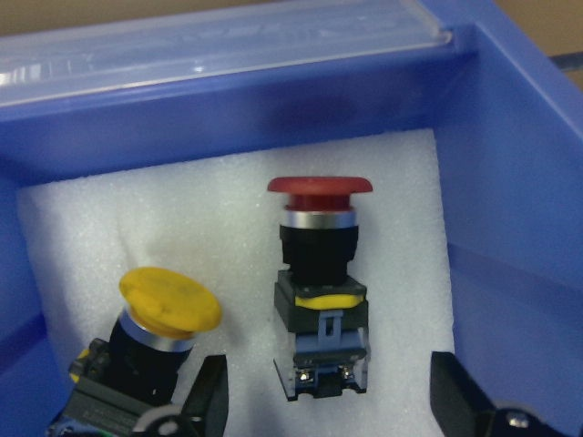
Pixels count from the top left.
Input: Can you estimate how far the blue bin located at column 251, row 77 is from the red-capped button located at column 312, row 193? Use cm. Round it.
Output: 4 cm
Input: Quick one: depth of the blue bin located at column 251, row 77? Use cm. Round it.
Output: 13 cm
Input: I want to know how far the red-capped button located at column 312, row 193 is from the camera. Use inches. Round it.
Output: 6 in
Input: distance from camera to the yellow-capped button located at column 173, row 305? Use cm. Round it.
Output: 15 cm
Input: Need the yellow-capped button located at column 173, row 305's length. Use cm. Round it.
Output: 4 cm
